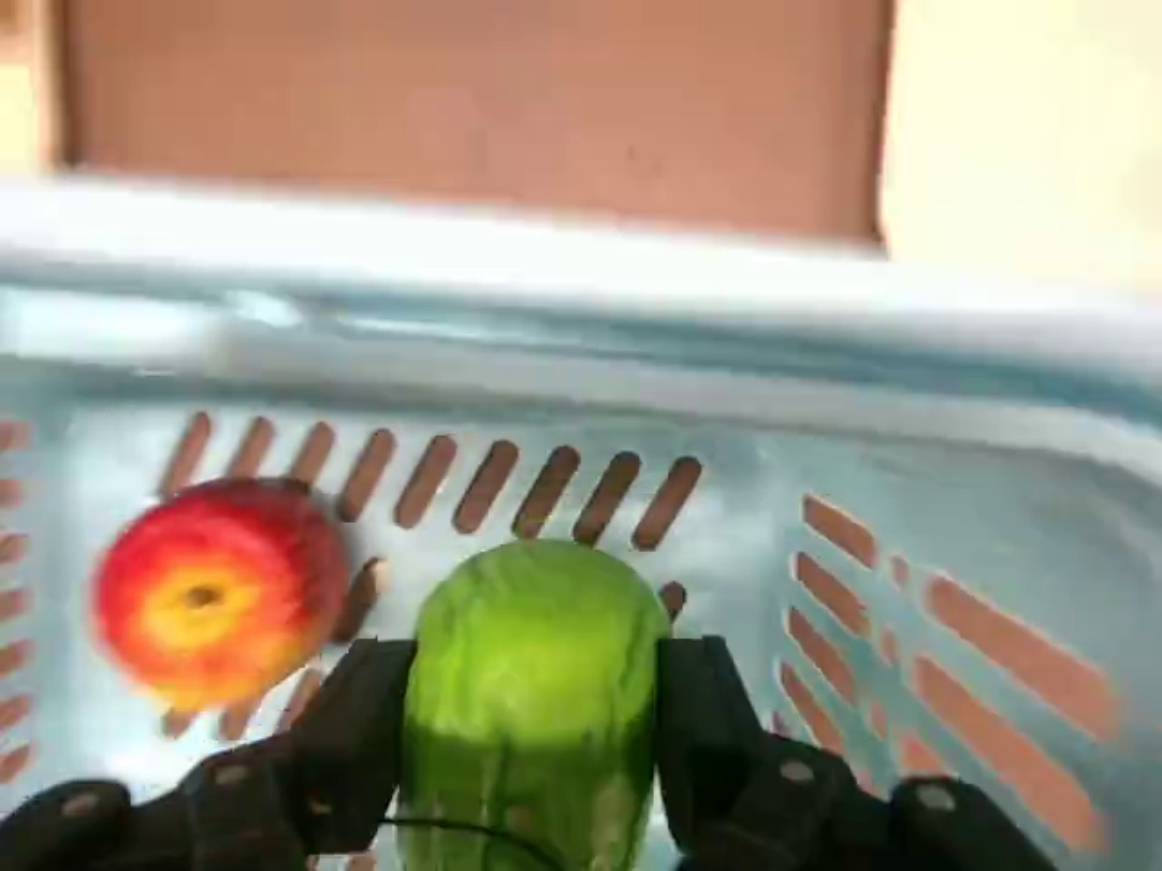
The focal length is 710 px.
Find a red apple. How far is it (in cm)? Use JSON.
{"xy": [224, 581], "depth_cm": 20.0}
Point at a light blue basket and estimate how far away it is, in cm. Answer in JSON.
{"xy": [914, 536], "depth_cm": 16.3}
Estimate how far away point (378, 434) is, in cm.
25.0
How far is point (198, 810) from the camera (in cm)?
8.8
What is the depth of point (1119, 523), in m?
0.091
